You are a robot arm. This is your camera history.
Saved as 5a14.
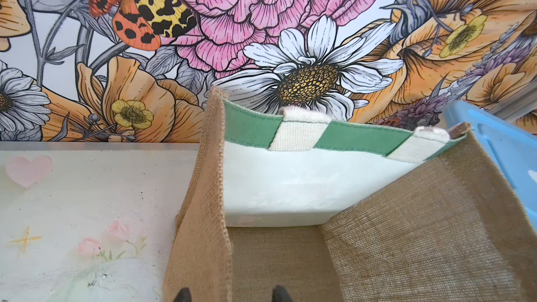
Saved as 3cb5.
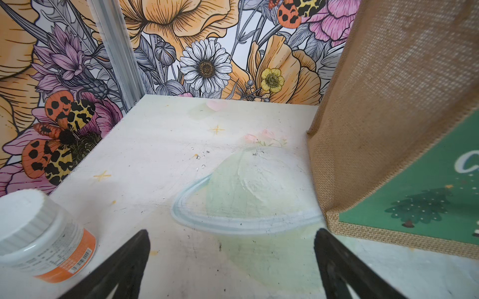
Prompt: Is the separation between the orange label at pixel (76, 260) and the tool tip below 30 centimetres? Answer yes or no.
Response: yes

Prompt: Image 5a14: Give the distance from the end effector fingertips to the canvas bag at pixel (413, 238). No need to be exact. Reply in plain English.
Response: The distance from the fingertips to the canvas bag at pixel (413, 238) is 26 centimetres.

